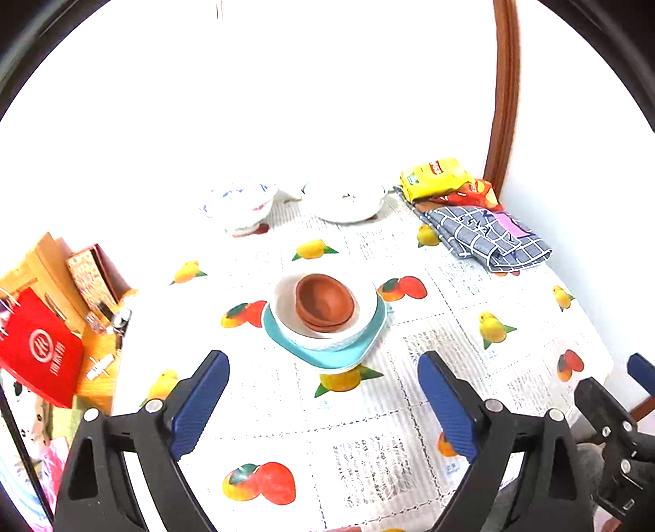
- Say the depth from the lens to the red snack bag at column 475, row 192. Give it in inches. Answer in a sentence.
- Relative to the camera, the red snack bag at column 475, row 192 sits at a depth of 20.7 in.
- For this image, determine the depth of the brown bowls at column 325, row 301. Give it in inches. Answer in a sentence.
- The depth of the brown bowls at column 325, row 301 is 12.0 in.
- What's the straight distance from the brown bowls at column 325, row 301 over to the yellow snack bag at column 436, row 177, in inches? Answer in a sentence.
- The 3D distance between the brown bowls at column 325, row 301 and the yellow snack bag at column 436, row 177 comes to 17.8 in.
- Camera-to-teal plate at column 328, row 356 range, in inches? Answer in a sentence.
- The camera is separated from the teal plate at column 328, row 356 by 10.9 in.
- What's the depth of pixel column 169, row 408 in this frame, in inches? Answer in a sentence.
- The camera is separated from pixel column 169, row 408 by 2.7 in.
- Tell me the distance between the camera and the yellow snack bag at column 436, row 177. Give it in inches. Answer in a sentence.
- In camera coordinates, the yellow snack bag at column 436, row 177 has a depth of 20.9 in.
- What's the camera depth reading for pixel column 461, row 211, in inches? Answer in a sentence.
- Pixel column 461, row 211 sits 19.0 in from the camera.
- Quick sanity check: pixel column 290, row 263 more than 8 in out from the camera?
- yes
